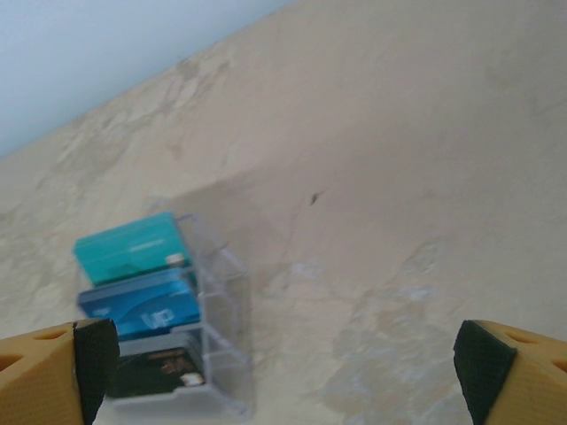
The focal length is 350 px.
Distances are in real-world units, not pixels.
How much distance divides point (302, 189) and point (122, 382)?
177mm

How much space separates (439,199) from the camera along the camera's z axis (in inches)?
8.88

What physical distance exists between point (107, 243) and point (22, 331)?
7.63 inches

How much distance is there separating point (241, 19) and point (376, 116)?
10.96 inches

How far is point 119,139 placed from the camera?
407 mm

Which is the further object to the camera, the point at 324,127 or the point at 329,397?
the point at 324,127

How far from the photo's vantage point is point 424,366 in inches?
7.49

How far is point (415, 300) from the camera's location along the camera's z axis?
0.676ft

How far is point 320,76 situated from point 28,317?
36.4 centimetres

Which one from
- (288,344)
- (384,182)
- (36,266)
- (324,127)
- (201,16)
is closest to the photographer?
(288,344)

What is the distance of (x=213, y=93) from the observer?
37.1 centimetres

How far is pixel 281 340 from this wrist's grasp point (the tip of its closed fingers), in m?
0.145

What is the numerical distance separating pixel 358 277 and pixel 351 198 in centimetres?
5.8

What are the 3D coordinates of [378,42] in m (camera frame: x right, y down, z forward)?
(0.086, -0.148, 0.305)

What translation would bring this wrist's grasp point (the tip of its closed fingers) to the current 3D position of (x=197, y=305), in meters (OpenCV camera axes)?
(-0.052, 0.023, 0.117)

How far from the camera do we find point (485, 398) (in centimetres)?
8.2

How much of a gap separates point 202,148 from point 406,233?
0.209 meters

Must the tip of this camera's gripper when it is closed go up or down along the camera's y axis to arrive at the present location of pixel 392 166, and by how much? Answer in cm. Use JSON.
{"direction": "up", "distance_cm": 6.5}

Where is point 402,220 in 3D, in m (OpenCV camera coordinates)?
(0.080, 0.007, 0.229)

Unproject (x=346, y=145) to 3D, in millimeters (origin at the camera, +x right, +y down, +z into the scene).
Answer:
(51, -51, 273)

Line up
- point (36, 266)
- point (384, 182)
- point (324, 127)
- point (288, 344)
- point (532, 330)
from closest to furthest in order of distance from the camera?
point (532, 330), point (288, 344), point (384, 182), point (324, 127), point (36, 266)

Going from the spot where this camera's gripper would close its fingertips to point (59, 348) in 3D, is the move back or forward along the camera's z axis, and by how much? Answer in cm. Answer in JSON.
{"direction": "back", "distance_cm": 2.0}

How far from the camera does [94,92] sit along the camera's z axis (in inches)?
20.43

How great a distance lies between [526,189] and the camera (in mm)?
207

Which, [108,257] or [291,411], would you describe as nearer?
[291,411]

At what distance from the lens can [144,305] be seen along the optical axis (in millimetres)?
219

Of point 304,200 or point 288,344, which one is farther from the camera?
point 304,200
